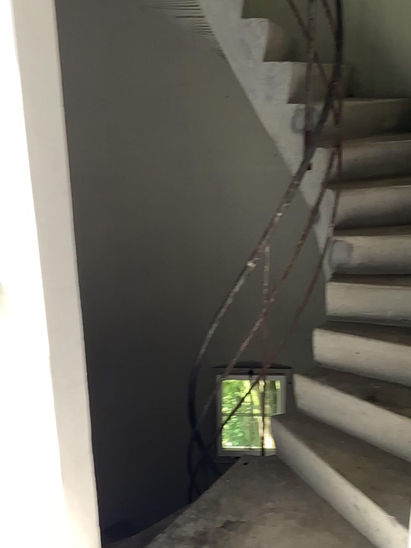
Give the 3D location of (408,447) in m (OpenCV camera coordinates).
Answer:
(0.79, 0.67, 2.58)

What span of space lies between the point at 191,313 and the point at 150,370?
48 centimetres

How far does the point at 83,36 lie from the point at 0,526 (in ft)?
8.88

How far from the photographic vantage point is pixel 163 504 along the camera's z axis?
481cm

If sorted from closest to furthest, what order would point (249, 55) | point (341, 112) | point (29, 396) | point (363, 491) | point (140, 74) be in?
point (29, 396) < point (363, 491) < point (249, 55) < point (341, 112) < point (140, 74)

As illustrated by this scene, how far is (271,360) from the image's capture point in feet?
15.3

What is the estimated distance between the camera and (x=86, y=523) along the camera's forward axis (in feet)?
6.69

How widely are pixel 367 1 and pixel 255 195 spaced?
1325mm

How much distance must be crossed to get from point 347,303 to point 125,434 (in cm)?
215

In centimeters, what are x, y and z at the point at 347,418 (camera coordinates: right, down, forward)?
(59, 60, 278)

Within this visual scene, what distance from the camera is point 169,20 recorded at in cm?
379

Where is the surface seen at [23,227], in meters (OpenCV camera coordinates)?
(-0.46, -0.12, 1.74)

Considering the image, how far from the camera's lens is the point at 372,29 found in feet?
13.0

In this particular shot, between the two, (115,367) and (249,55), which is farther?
(115,367)

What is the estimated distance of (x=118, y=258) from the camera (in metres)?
4.30

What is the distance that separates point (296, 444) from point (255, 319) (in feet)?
5.95

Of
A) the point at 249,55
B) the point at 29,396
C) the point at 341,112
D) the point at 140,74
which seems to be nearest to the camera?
the point at 29,396

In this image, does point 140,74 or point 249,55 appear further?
point 140,74

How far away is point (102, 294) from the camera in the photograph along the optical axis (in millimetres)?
4293

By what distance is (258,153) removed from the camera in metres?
4.44

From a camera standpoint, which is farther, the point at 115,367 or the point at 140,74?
the point at 115,367

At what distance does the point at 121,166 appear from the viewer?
4.18 meters

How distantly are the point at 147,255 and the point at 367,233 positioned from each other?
166 centimetres
